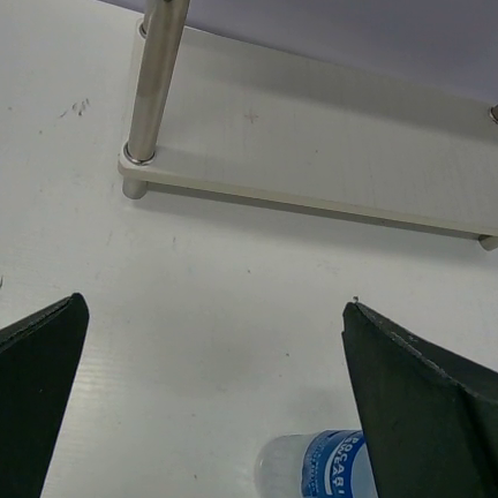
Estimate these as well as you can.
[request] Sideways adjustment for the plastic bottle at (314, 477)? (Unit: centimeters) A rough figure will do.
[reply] Right by 6 cm.
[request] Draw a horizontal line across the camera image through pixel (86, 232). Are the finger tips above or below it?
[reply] Below.
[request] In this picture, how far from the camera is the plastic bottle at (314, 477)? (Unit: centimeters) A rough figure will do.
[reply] Approximately 31 cm.
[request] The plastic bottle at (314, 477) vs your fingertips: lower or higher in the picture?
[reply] Lower.
